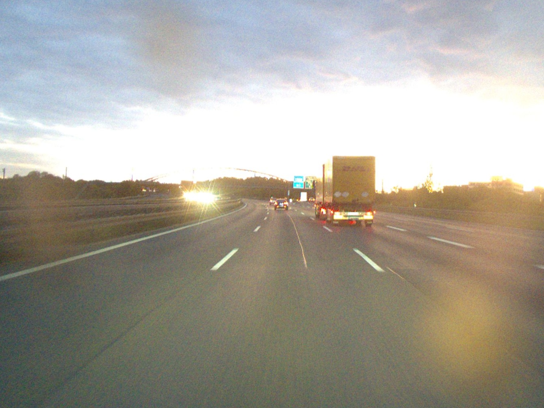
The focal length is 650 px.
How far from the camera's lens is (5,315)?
29.2 feet

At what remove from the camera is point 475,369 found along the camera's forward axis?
5.87 m

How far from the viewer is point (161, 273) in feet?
45.1

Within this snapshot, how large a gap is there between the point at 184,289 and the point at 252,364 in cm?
536

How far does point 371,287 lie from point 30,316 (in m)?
5.60

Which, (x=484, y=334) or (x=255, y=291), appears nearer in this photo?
(x=484, y=334)

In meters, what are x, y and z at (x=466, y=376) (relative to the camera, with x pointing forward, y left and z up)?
(5.63, -1.69, -1.43)

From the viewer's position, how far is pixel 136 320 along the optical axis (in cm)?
839

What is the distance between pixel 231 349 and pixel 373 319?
2365 millimetres

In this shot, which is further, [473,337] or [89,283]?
[89,283]

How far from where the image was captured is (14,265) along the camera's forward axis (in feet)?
51.1

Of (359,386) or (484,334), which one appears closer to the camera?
(359,386)

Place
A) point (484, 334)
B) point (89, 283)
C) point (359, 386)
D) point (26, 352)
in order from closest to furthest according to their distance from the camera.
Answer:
point (359, 386) → point (26, 352) → point (484, 334) → point (89, 283)

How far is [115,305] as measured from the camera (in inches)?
383

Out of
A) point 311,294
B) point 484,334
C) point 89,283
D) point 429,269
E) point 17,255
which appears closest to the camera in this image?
point 484,334

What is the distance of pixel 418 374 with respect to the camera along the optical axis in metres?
5.71

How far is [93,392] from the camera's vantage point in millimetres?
5293

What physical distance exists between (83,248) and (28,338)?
1353cm

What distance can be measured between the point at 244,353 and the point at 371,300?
12.5 ft

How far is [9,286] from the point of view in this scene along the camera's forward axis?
11.9 metres

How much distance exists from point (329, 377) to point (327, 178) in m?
37.1

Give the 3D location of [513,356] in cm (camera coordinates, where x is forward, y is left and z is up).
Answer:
(635, -238, -143)

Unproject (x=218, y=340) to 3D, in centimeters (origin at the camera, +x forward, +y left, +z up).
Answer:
(720, 58, -142)
